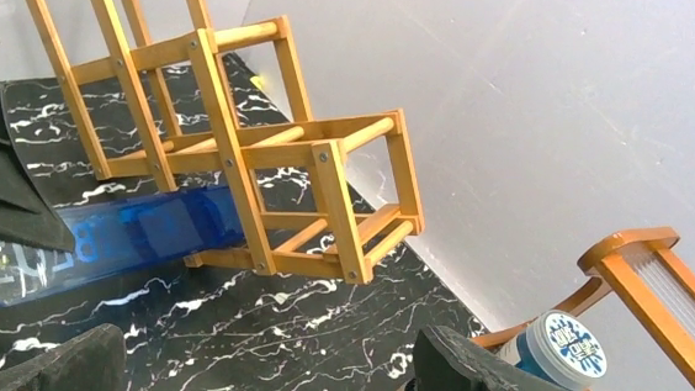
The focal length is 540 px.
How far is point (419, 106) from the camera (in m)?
0.745
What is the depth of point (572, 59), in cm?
60.5
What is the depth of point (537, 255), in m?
0.697
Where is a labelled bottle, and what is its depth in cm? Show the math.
Pixel: (134, 233)
Edges: (69, 208), (89, 282)
Apparent size = sqrt((89 - 69)^2 + (282 - 208)^2) = 77 px
Actual size ≈ 5.9 cm
Distance from the camera = focal length * actual size / apparent size = 540 * 5.9 / 77 = 41.4 cm
